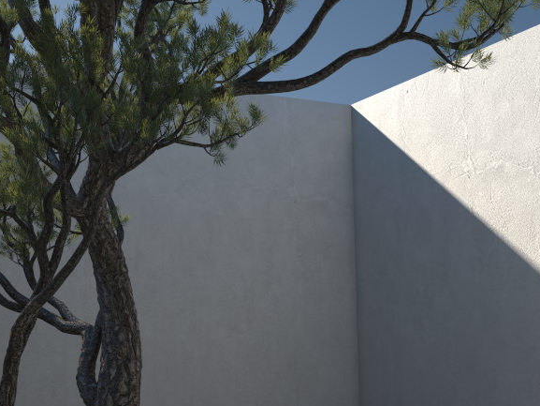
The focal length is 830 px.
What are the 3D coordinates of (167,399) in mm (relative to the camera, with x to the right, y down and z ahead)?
(-731, 1416, 5846)

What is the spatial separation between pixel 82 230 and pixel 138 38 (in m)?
0.80

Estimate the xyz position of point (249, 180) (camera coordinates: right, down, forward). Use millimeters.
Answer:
(-162, -172, 6461)

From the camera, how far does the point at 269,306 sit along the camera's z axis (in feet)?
21.0

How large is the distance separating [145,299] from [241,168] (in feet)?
4.27

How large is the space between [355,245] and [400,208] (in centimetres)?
61

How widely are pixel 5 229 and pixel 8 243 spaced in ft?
0.34

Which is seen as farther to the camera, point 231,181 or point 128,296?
point 231,181

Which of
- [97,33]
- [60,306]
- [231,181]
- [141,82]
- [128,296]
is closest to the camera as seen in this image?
[141,82]

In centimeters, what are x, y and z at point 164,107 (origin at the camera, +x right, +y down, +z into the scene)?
(-26, -23, 203)

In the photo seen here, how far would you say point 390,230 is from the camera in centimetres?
651

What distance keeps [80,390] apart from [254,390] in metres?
3.67

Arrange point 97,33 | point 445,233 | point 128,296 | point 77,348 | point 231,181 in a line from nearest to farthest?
point 97,33, point 128,296, point 77,348, point 445,233, point 231,181

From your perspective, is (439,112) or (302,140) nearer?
(439,112)

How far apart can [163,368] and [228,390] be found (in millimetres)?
563

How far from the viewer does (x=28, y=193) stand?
2.40 m

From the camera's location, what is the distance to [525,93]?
5475 millimetres

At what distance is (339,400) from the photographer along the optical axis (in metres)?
6.59

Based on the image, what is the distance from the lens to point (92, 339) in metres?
2.78

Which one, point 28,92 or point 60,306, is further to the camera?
point 28,92

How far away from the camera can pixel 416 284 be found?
20.3 feet

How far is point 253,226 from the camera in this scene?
6418 mm

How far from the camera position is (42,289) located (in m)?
2.25
